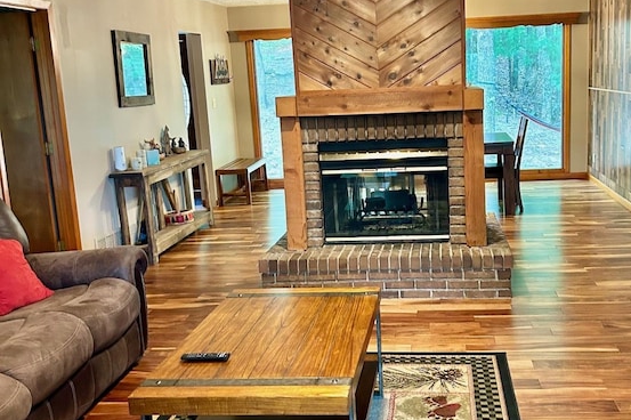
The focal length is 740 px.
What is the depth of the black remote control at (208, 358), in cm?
255.1
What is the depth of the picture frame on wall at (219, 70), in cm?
893.0
